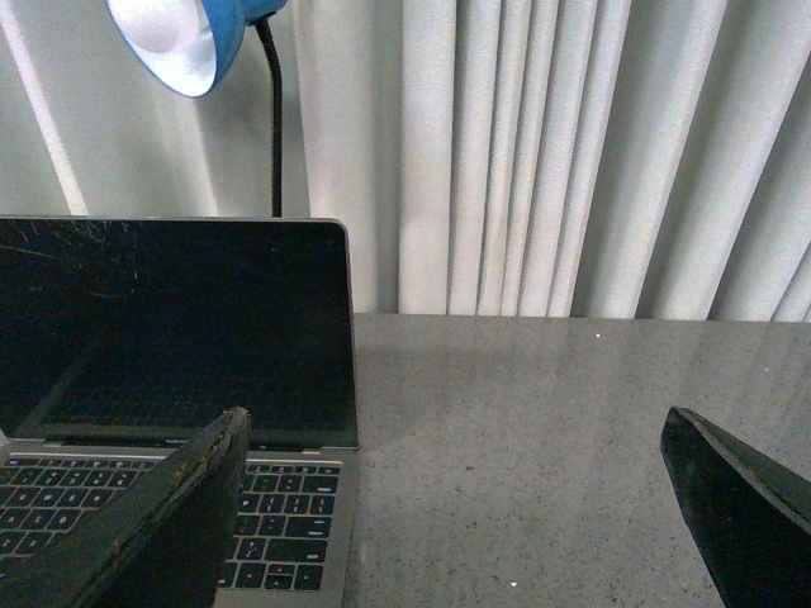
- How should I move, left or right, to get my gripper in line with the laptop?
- Left.
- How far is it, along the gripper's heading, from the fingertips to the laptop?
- About 0.229 m.
